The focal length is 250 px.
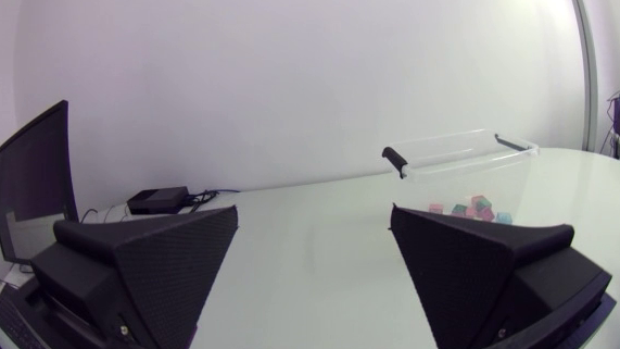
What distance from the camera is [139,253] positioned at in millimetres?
47

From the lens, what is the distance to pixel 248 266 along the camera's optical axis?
462 mm

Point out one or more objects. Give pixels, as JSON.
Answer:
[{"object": "container", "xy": [520, 153]}]

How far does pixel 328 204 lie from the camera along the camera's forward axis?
66.4 centimetres

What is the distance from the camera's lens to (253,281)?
16.53 inches

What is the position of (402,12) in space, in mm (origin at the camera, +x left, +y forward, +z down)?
(-296, 619, -507)

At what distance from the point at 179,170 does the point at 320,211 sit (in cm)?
56.3

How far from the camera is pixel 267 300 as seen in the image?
370 millimetres

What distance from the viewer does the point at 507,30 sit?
0.60 m

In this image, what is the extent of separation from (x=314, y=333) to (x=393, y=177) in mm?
566

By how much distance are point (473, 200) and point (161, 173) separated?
99.0cm

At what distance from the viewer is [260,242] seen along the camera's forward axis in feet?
1.78

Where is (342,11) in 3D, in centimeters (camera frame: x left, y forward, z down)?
(-10.0, 62.9, -49.5)

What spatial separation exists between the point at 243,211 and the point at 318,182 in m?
0.27

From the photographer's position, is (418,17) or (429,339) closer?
(429,339)

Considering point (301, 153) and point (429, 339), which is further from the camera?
point (301, 153)

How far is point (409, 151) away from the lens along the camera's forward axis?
1.558 ft

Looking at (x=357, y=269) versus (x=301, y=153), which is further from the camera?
(x=301, y=153)
